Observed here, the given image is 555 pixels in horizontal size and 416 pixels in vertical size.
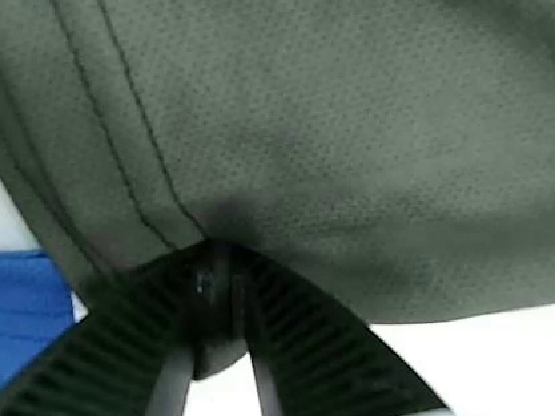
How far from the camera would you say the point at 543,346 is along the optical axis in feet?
0.457

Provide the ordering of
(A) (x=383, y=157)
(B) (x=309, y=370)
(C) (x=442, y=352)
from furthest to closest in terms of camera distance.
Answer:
(C) (x=442, y=352) → (A) (x=383, y=157) → (B) (x=309, y=370)

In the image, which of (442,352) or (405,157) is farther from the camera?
(442,352)

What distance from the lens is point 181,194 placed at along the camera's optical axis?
4.22 inches

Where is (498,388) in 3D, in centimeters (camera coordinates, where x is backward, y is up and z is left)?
(-14.6, -4.2, -5.1)

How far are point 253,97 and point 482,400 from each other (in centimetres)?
9.4

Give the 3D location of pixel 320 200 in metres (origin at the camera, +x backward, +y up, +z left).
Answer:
(-0.113, 0.002, -0.008)

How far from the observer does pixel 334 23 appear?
10.0cm

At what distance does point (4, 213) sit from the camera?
0.113m

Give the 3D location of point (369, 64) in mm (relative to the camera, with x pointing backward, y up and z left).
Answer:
(-103, 25, -16)

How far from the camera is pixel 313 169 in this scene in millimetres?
109

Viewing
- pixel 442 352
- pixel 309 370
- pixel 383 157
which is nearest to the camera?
pixel 309 370

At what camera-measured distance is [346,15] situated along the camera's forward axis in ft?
0.326

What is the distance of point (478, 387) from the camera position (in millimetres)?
145

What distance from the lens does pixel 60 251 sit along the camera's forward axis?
0.383 ft

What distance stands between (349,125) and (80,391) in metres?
0.060

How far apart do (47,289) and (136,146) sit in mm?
37

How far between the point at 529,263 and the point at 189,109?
0.074 meters

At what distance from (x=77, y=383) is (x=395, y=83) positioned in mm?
70

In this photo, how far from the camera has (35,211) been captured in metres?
0.114

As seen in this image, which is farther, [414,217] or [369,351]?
[414,217]

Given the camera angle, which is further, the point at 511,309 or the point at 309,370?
the point at 511,309

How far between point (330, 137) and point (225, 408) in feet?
0.240
